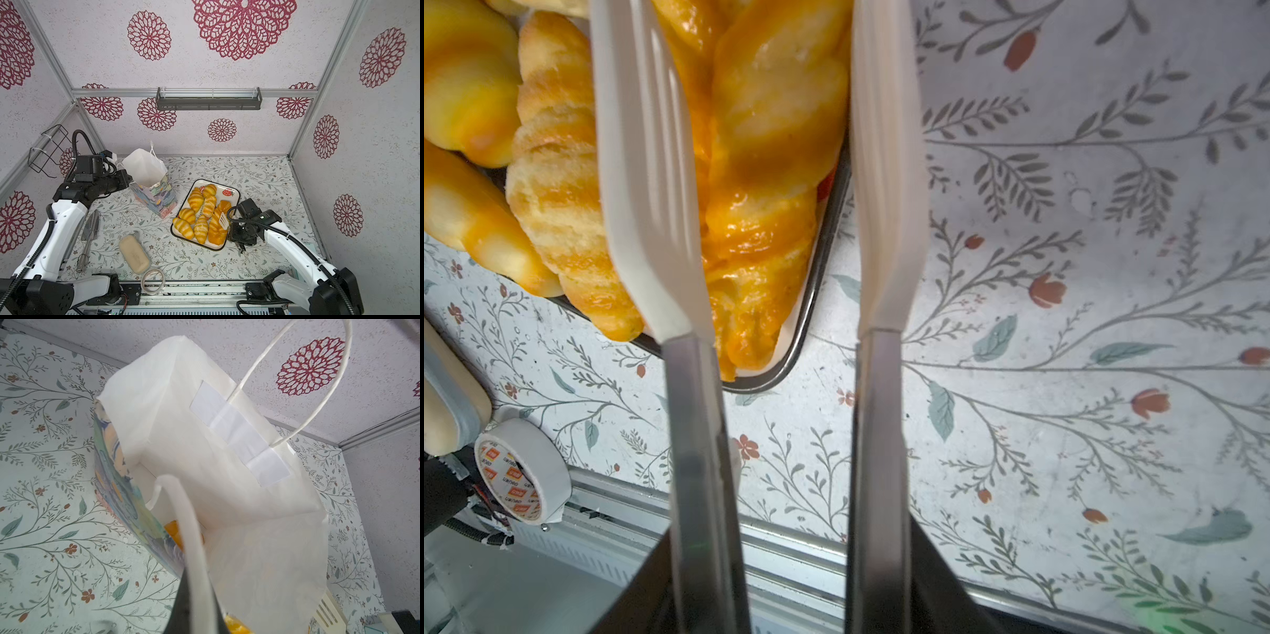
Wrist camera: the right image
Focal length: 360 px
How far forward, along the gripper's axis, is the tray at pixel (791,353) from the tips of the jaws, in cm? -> Still 8.0cm.
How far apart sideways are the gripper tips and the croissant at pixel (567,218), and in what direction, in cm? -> About 9.7cm to the left.
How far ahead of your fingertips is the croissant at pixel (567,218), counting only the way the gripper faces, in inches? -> Approx. 3.7in.
